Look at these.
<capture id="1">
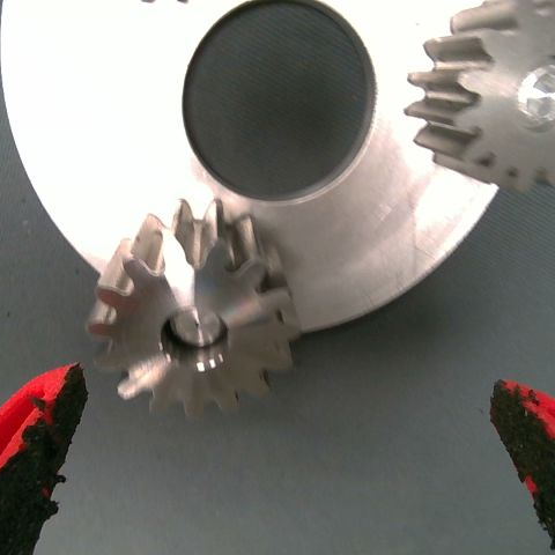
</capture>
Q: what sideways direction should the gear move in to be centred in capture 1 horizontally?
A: right
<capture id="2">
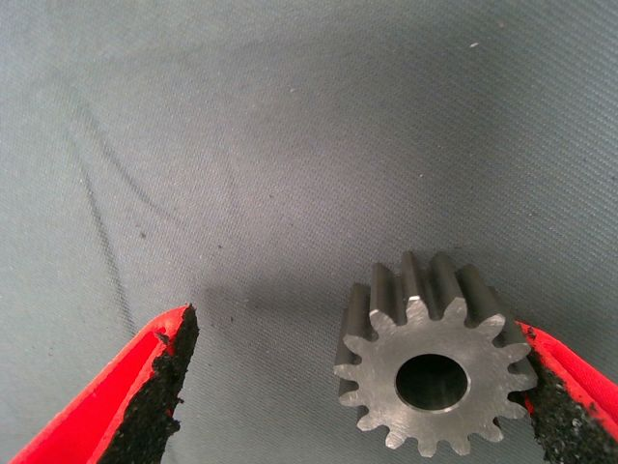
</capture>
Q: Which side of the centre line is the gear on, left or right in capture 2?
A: right
